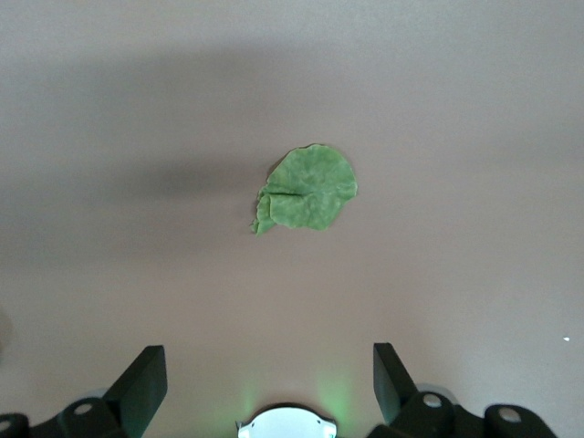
what depth is point <250, 59> at
Use cm. Estimated at 36.6 centimeters.
Tell me the distance from the viewpoint to point <391, 110>. Use cm. Point <391, 110> sits about 39.4 centimeters away.
Tell me the distance from the camera to point <338, 164>. Use cm. Point <338, 164> sits about 42.1 centimeters away.
Depth of point <184, 132> from the viewer in cm? Roughly 40.3 centimeters.
Range to point <458, 355> in cm? I'd estimate 59.3 centimeters.
Depth estimate for point <33, 309>, please. Use cm. It's 52.7 centimeters away.
distance camera point <142, 53>
Use cm. Looks like 36.1 centimeters.
